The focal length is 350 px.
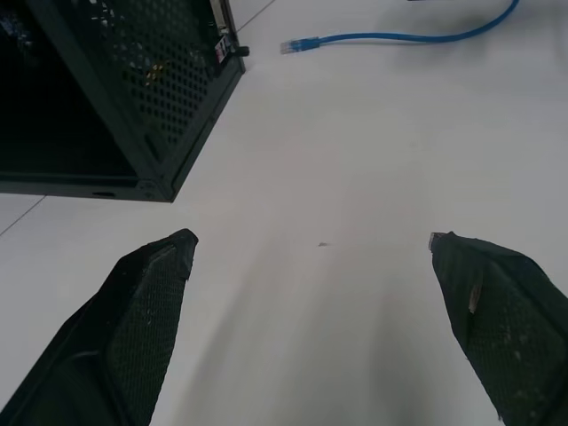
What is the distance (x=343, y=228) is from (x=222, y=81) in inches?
7.23

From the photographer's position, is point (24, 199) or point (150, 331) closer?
point (150, 331)

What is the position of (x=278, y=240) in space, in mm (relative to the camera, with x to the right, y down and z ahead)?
(-4, 14, 202)

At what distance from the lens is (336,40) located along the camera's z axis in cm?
35.1

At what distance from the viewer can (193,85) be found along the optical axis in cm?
25.8

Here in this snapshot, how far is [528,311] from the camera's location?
0.062 m

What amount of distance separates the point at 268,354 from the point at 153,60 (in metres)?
0.182

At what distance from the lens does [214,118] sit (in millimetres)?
293

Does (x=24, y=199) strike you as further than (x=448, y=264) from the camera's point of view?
Yes

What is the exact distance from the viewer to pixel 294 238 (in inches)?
7.91

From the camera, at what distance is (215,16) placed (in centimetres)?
28.3

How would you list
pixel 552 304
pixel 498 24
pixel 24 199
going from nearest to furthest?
pixel 552 304
pixel 24 199
pixel 498 24

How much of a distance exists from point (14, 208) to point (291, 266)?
224 millimetres

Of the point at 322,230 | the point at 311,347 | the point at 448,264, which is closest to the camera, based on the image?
the point at 448,264

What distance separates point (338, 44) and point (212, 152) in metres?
0.179

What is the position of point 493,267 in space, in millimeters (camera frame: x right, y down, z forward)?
(43, 11, 72)

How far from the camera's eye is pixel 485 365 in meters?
0.075

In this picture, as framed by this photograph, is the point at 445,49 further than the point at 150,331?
Yes

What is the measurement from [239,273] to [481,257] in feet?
0.444

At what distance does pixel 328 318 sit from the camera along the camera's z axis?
0.164 meters

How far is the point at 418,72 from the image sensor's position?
0.292m

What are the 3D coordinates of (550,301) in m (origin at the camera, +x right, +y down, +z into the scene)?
(0.048, 0.015, 0.062)

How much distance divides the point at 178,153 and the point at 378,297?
165 millimetres
